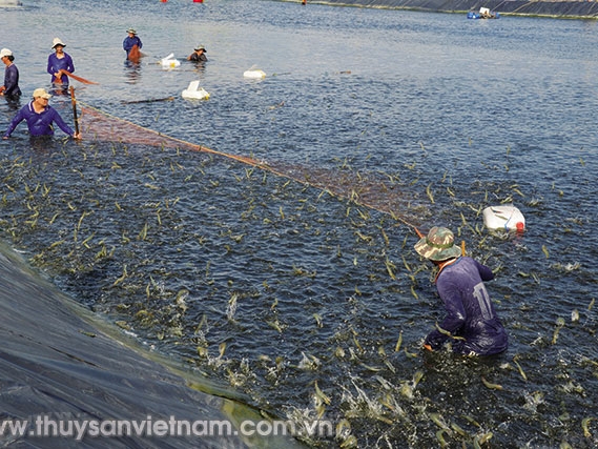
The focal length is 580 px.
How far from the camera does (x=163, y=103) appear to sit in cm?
2574

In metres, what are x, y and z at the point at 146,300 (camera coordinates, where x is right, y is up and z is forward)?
(-2.87, -1.42, 10.86)

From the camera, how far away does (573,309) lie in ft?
36.3

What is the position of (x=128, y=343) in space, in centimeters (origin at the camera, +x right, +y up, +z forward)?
(-276, -192, 935)

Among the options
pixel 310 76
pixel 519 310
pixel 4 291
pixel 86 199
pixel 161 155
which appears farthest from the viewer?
pixel 310 76

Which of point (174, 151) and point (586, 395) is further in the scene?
point (174, 151)

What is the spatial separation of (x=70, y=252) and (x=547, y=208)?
476 inches

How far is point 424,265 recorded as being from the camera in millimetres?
12455

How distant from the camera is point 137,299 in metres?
10.9

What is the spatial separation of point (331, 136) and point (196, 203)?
26.9ft

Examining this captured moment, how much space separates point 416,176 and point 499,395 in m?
10.0

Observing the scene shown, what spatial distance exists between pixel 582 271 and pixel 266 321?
6.97 meters

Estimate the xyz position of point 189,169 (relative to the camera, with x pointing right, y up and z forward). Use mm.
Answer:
(-3323, 1661, 17570)

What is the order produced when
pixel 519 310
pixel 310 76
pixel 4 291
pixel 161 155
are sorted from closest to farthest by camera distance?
pixel 4 291, pixel 519 310, pixel 161 155, pixel 310 76

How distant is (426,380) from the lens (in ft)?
29.5

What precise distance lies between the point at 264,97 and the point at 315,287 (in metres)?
18.0

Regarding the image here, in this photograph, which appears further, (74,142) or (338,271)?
(74,142)

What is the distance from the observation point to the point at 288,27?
60865 mm

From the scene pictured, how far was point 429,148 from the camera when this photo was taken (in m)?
20.7

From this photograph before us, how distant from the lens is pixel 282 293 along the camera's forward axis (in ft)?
37.1

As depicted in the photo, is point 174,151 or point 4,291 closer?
point 4,291

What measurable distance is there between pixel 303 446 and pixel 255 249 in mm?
5848

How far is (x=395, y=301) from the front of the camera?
11186 millimetres
